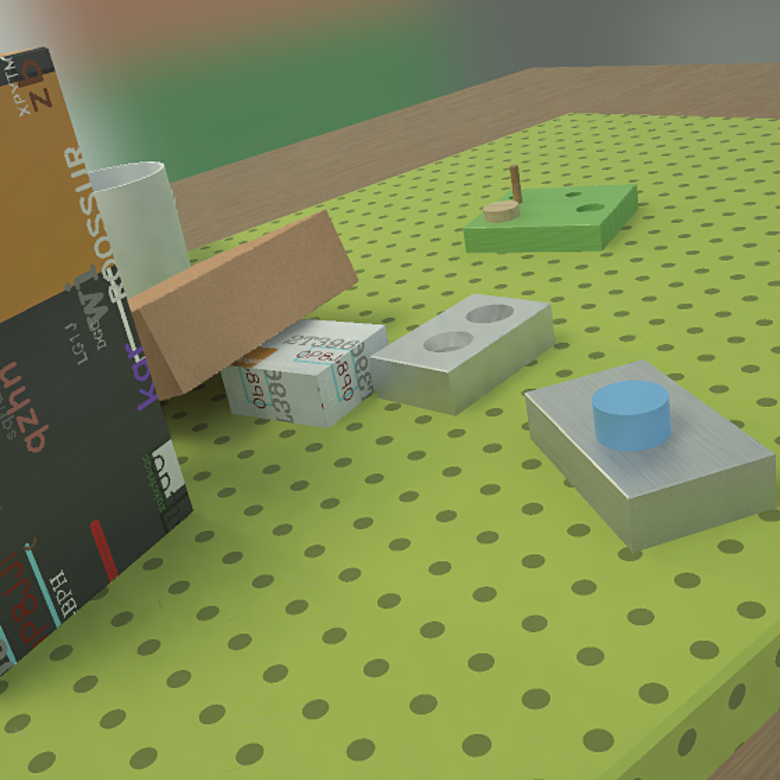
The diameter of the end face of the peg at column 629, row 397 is 0.024 m.
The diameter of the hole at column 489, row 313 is 0.022 m.
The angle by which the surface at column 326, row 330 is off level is 0°.
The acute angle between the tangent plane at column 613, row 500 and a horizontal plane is 90°.
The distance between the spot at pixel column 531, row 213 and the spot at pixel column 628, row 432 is 0.298 m.
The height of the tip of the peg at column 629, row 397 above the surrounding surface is 0.013 m.
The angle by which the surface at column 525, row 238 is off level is 90°.
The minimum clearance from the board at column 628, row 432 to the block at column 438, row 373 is 0.039 m.
